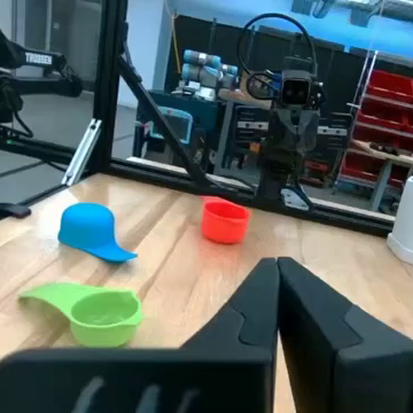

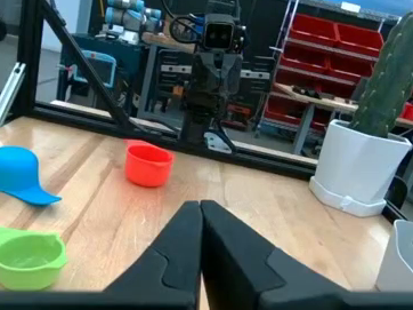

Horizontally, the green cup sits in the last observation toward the left.
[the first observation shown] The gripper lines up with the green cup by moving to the left.
